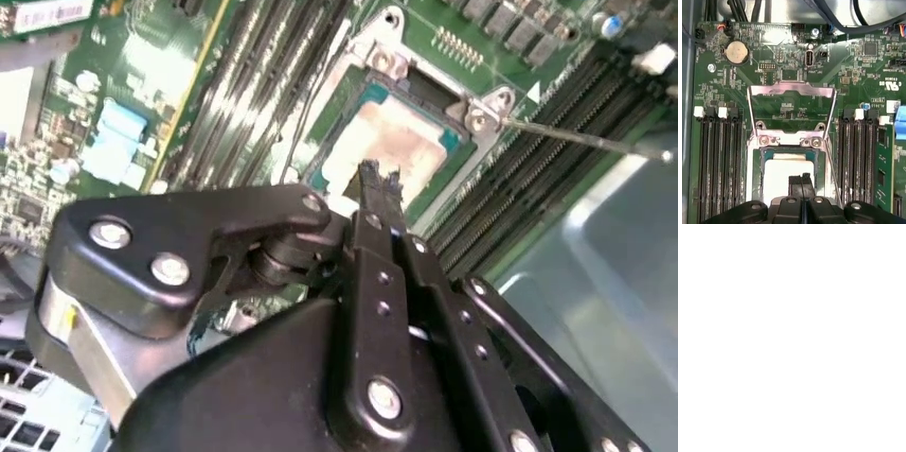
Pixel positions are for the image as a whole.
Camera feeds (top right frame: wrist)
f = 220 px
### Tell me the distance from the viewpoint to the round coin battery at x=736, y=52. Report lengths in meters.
Estimated at 0.192 m.

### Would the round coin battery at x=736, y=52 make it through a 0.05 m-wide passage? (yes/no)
yes

